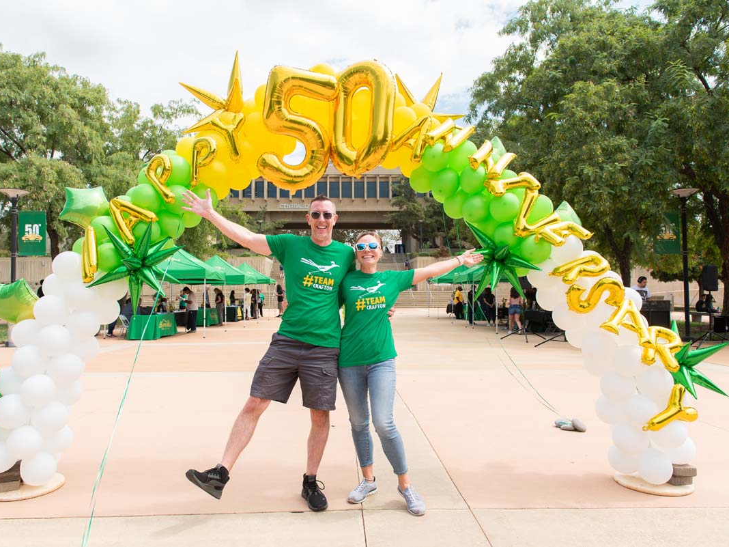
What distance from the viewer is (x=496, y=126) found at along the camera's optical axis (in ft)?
69.8

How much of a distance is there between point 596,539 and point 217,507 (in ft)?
7.41

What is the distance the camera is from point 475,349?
12.7 metres

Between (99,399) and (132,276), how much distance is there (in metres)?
3.70

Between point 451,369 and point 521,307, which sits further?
point 521,307

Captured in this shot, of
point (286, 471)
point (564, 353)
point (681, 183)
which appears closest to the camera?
point (286, 471)

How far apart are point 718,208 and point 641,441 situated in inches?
626

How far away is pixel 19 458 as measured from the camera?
3579 mm

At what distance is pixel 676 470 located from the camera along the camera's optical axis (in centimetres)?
379

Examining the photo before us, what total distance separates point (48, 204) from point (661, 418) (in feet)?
68.5

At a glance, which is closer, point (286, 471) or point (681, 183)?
point (286, 471)

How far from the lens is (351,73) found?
4.03 meters

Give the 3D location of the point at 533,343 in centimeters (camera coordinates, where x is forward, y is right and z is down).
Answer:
(1452, 445, 184)

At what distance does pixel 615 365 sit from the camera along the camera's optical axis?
3.98 metres

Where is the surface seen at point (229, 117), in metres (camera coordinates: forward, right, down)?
(4.12, -1.04, -1.19)

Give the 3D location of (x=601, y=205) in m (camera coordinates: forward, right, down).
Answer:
(13.47, 5.78, -1.67)

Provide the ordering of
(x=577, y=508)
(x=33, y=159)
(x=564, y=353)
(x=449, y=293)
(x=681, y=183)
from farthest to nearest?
(x=449, y=293) > (x=33, y=159) > (x=681, y=183) > (x=564, y=353) > (x=577, y=508)

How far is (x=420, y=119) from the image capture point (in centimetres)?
411

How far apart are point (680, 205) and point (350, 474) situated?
534 inches

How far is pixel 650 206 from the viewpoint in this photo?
13.7 meters

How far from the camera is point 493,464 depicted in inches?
169

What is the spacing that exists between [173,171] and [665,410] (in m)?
3.84
